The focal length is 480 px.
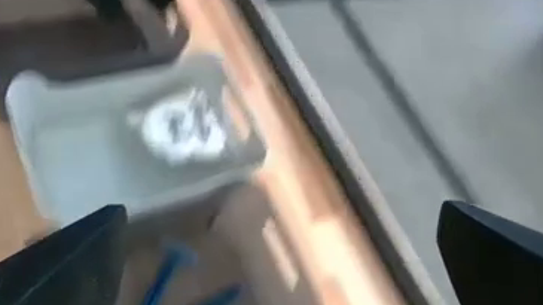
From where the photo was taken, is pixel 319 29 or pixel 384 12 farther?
pixel 384 12

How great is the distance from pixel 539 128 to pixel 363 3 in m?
0.97

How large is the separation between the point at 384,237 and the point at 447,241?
40.5cm

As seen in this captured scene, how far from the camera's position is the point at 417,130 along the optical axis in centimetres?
194.2

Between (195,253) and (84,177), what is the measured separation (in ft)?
0.41

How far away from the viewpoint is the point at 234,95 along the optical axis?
460 mm

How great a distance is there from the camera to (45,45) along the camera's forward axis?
49.6 centimetres

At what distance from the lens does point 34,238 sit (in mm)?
398

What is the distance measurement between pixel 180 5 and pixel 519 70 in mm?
2247

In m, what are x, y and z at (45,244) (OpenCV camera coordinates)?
(-0.039, 0.016, 0.082)

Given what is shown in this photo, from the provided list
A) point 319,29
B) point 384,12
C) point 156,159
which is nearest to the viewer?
point 156,159

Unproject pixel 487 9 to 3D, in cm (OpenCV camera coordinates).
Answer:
(112.9, -75.0, 258.0)

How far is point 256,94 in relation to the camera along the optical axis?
0.57 metres

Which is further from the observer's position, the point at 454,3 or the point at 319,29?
the point at 454,3

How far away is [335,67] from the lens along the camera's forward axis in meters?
1.96

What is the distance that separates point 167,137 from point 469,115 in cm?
190.7

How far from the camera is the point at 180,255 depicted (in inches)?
16.83

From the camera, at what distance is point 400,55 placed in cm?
214.5

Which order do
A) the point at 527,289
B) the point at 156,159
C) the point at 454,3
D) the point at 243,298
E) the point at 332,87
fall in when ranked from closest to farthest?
the point at 527,289 < the point at 243,298 < the point at 156,159 < the point at 332,87 < the point at 454,3

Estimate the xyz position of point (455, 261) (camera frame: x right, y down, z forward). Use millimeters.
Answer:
(41, 24, 111)

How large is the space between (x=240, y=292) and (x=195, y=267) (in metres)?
0.05

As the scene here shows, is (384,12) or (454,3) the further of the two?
(454,3)

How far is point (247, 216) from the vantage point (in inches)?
17.06
